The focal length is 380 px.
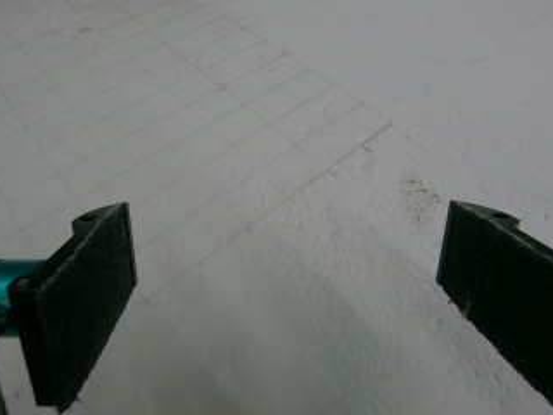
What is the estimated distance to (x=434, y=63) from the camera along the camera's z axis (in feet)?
0.739

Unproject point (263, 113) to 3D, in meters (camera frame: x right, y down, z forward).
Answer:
(-0.007, -0.049, 0.194)

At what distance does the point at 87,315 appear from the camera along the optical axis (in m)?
0.072

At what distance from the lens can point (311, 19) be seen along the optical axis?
249 millimetres

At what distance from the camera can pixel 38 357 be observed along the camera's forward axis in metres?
0.059

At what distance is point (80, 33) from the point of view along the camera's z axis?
231mm

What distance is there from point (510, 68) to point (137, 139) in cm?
21.2

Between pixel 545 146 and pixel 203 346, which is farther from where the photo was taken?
pixel 545 146

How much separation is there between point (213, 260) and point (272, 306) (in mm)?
29

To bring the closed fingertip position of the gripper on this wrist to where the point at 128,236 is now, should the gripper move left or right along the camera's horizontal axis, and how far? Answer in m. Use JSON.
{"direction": "left", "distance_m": 0.039}

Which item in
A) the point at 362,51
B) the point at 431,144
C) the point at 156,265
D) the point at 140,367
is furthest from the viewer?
the point at 362,51

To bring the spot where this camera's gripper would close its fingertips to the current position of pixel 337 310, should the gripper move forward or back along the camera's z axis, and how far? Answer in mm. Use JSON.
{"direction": "forward", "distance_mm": 22}

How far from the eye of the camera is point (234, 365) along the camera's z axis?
122 mm

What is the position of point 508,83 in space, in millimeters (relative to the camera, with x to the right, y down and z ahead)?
(127, -68, 216)

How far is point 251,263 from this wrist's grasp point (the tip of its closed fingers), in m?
0.036

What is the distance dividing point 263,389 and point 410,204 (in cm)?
9.6

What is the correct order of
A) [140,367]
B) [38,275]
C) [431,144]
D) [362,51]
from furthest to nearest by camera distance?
[362,51] → [431,144] → [140,367] → [38,275]

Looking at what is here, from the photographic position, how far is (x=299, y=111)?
195mm

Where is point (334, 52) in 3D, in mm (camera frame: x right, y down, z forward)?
(34, -93, 227)

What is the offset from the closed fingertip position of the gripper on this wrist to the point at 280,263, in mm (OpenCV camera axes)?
(2, 15, 31)

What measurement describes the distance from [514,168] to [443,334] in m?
0.092

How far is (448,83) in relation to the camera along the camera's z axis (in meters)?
0.214

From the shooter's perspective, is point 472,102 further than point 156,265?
Yes

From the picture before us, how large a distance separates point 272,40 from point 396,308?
0.175 meters

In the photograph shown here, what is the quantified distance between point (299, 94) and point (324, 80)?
0.062ft

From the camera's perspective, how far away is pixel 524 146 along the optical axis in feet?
0.616

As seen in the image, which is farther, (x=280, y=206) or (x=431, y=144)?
(x=431, y=144)
